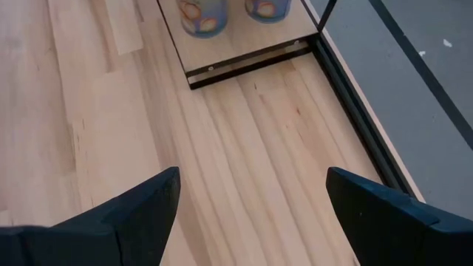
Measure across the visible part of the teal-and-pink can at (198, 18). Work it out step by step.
Physical size ≈ 6.2 cm
Edge pixels: (181, 18), (227, 18)
Size in pixels = 227 − 181 = 46 px
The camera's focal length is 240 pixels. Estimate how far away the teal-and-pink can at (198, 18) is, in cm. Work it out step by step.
Depth = focal length × physical size ÷ size in pixels = 240 × 6.2 ÷ 46 = 32.3 cm
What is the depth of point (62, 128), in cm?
34.5
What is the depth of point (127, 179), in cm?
32.4
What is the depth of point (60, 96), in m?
0.361
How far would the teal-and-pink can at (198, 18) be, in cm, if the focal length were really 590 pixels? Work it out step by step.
Depth = focal length × physical size ÷ size in pixels = 590 × 6.2 ÷ 46 = 79.5 cm
